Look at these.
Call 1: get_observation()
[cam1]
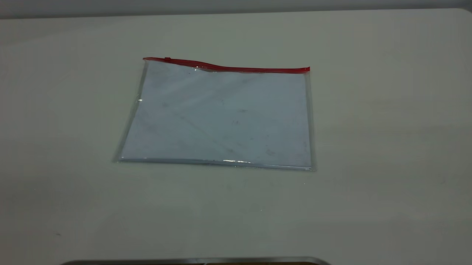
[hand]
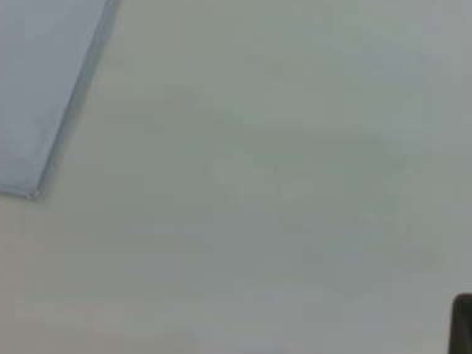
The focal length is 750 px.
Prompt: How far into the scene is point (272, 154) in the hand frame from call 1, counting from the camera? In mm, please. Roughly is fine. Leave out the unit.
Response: 539

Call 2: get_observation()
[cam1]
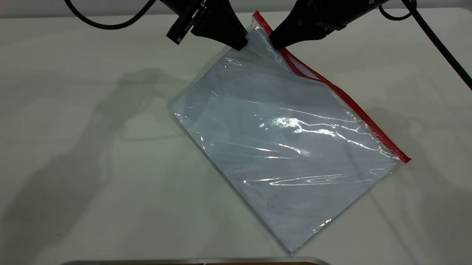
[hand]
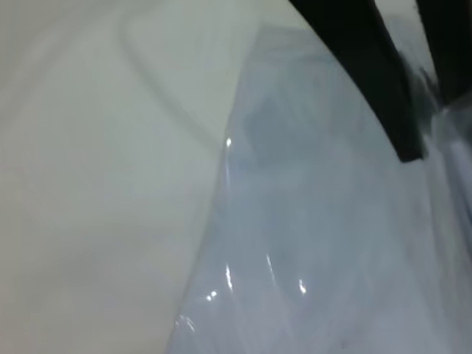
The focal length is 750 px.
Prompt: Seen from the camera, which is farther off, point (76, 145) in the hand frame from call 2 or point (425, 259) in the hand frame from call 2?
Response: point (76, 145) in the hand frame from call 2

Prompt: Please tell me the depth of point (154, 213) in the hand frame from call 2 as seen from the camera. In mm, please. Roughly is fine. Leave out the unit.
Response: 328

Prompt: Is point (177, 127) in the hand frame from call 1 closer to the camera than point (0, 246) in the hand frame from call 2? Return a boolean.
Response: False

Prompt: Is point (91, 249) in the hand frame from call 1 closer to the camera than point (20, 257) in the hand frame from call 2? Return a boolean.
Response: False

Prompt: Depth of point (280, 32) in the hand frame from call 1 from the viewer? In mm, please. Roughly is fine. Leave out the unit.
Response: 593

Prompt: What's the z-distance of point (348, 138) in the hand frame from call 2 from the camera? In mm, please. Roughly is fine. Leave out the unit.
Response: 304

